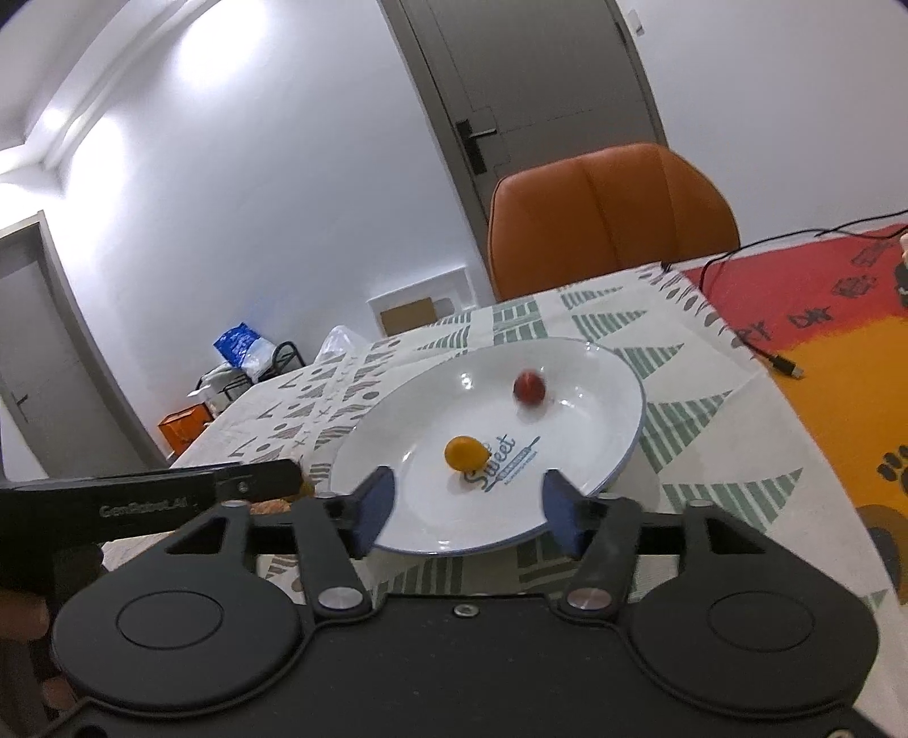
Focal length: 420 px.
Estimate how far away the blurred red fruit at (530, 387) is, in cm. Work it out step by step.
True size ~ 2.6 cm
Opposite edges: (522, 405), (538, 373)
Size in the image = sqrt((538 - 522)**2 + (405 - 373)**2) = 36 px
Distance from the camera = focal length * true size / size in the image = 420 * 2.6 / 36 = 30.3 cm
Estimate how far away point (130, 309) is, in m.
1.993
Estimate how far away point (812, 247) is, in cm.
38.8
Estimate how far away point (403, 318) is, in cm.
182.0
